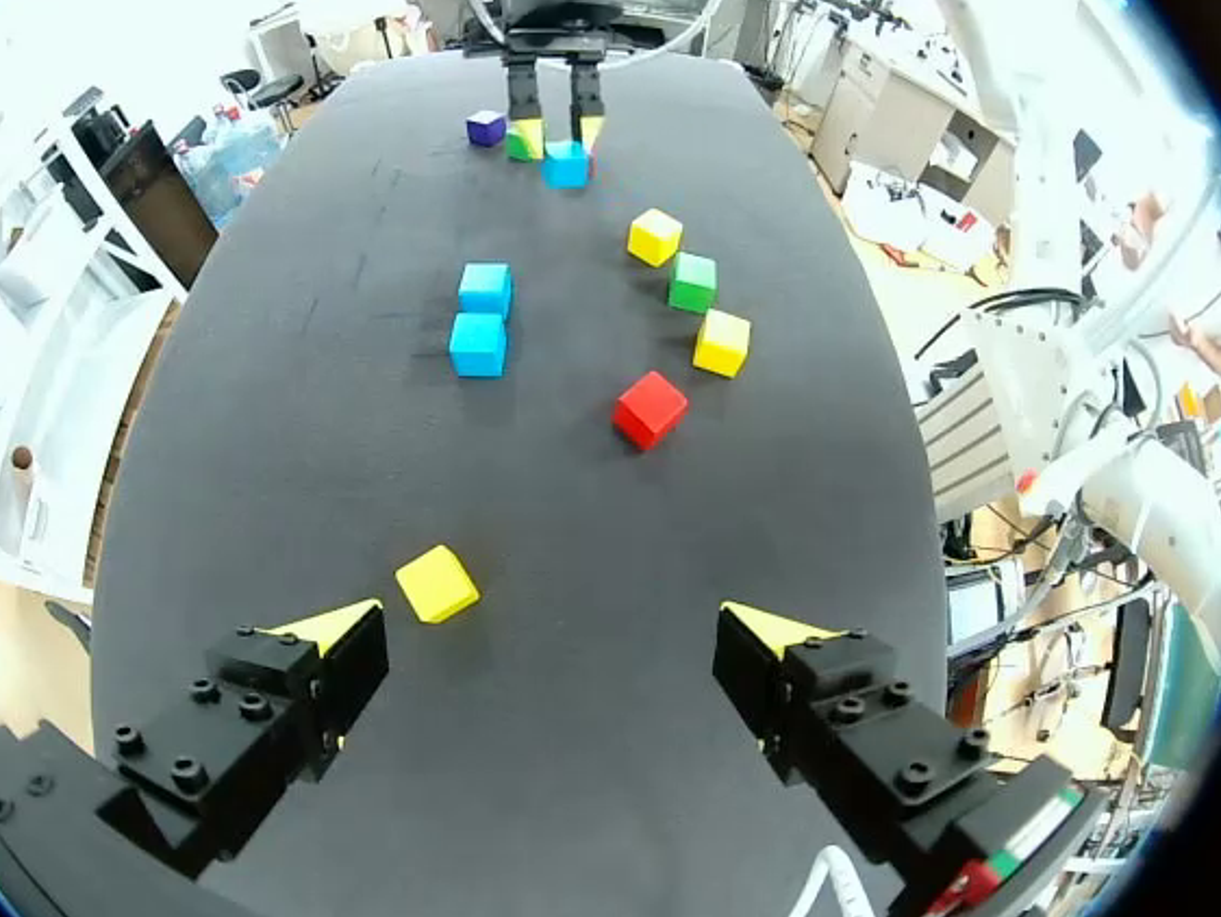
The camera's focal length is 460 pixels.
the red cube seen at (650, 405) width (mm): 40
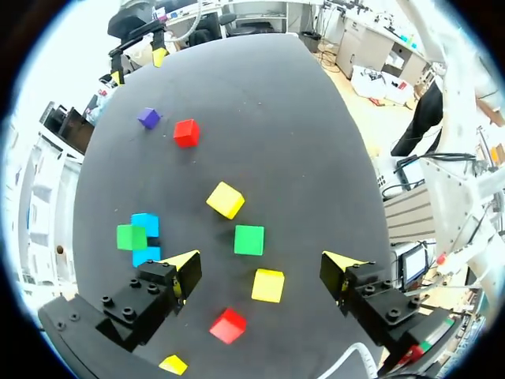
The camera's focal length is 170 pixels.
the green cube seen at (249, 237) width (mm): 30
